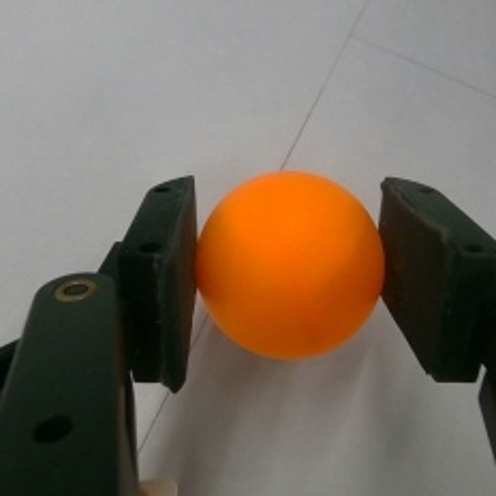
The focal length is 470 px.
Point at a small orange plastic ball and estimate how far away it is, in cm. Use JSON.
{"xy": [291, 261], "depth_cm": 8.8}
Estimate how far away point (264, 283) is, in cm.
8.9
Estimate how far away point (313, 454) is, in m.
0.117
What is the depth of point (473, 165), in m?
0.152
